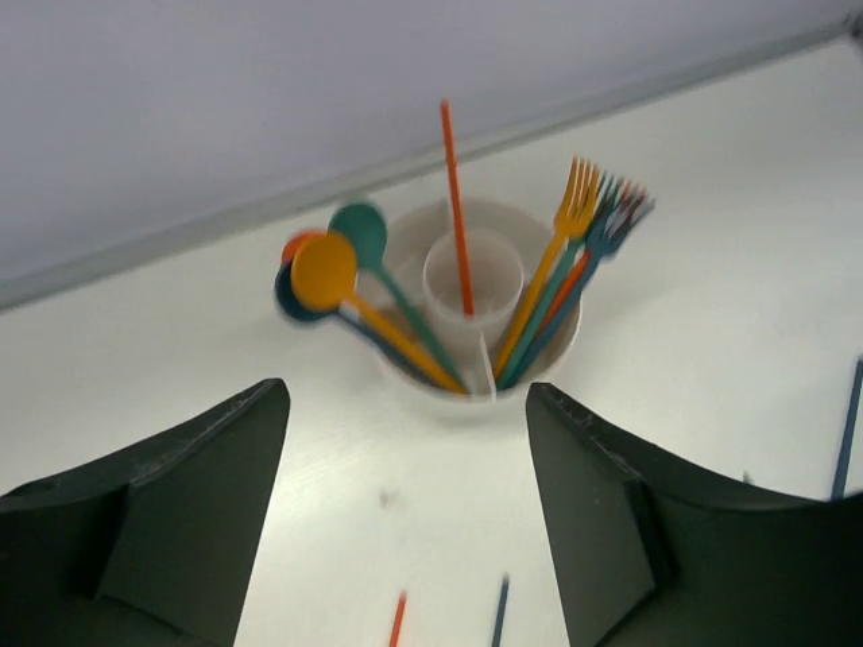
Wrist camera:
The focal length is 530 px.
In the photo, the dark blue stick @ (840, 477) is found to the right of the gripper.
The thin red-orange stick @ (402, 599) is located 11 inches from the end effector's fingertips.
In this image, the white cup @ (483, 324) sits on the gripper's right.
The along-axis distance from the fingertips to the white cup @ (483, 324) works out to 5 inches.
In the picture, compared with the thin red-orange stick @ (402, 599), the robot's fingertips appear higher.
